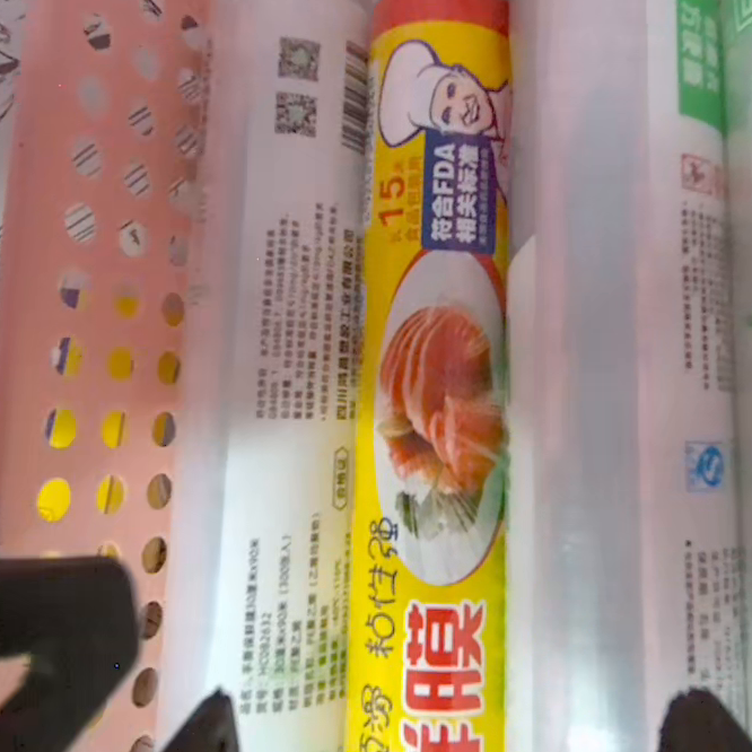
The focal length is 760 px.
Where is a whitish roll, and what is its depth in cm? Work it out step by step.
Pixel: (627, 589)
Edges: (510, 432), (731, 432)
Size in the image = 731 - 510 = 221 px
Real size: about 4.4 cm
Distance from the camera = focal length * real size / size in the image = 760 * 4.4 / 221 = 15.1 cm
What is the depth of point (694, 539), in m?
0.144
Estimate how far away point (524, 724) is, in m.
0.151
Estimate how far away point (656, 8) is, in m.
0.159
